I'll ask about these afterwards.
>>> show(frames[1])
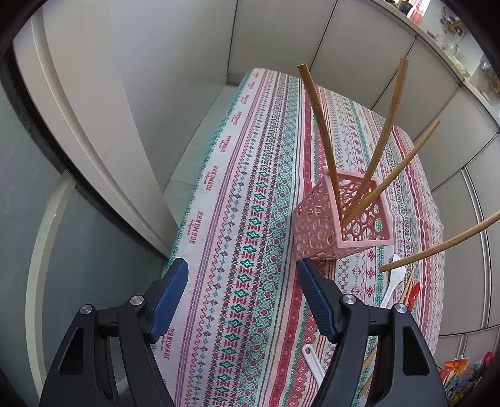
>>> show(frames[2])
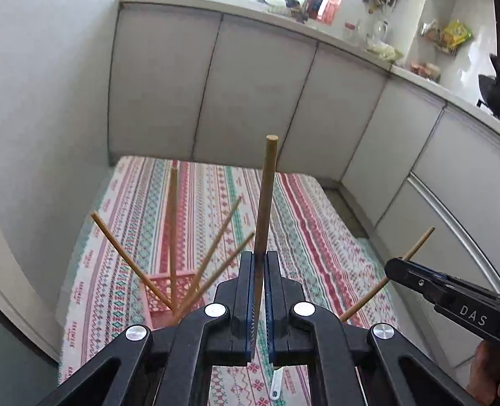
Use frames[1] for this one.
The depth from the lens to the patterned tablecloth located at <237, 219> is 9.5 inches.
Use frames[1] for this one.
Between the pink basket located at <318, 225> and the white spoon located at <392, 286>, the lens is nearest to the pink basket.
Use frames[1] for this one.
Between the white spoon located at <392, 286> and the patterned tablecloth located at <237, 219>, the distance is 11.0 inches.
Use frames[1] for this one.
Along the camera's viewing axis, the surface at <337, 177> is 6.3 inches out.
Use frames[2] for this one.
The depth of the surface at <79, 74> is 22.1 inches.
